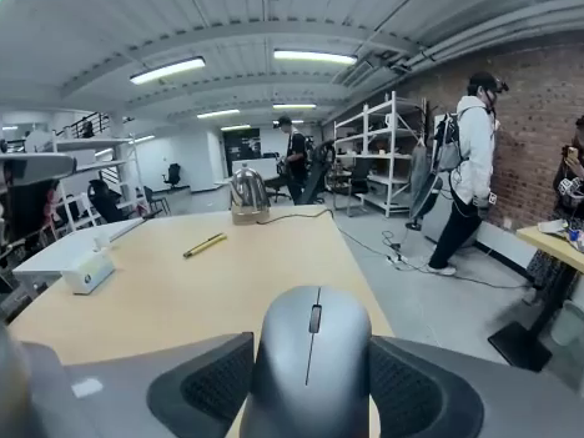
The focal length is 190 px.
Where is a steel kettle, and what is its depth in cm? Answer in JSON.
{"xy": [250, 194], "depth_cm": 68.4}
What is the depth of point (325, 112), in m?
5.14
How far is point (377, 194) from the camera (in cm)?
394.1
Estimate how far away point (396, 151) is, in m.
3.12
